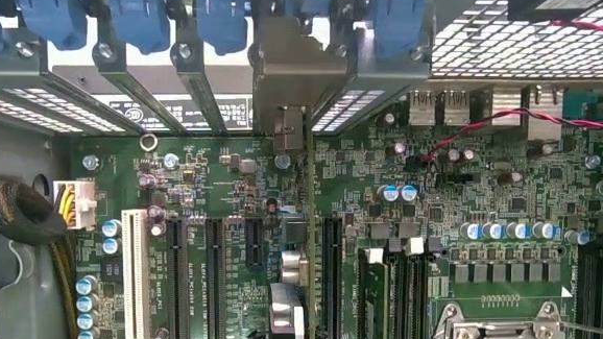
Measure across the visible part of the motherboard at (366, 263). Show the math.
Physical size ≈ 28.1 cm
Endpoints: (78, 241), (577, 279)
Apparent size = √((577 − 78)² + (279 − 241)²) = 500 px
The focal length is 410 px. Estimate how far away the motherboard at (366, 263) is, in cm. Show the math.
Distance = focal length × physical size / apparent size = 410 × 28.1 / 500 = 23.0 cm
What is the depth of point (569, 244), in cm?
23.1
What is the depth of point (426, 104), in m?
0.206
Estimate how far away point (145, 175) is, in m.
0.219
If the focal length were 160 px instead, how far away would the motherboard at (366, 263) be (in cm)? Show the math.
Distance = focal length × physical size / apparent size = 160 × 28.1 / 500 = 9.0 cm
